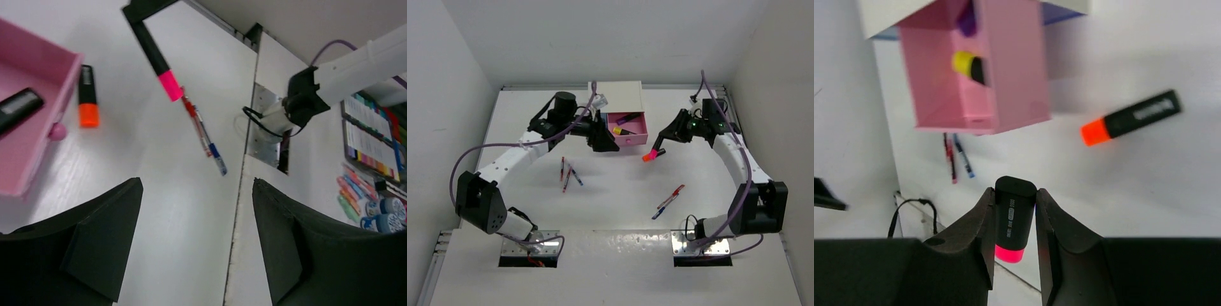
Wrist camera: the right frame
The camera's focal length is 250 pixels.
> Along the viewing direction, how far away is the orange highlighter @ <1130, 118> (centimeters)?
Depth: 25.6 cm.
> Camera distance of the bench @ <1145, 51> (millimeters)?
The bench @ <1145, 51> sits about 244 mm away.
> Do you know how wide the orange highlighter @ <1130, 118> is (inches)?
Somewhere near 1.0 in.
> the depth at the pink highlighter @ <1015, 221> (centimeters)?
That's 14.4 cm.
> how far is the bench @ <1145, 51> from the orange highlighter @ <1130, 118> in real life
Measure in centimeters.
Straight line: 6.7 cm.
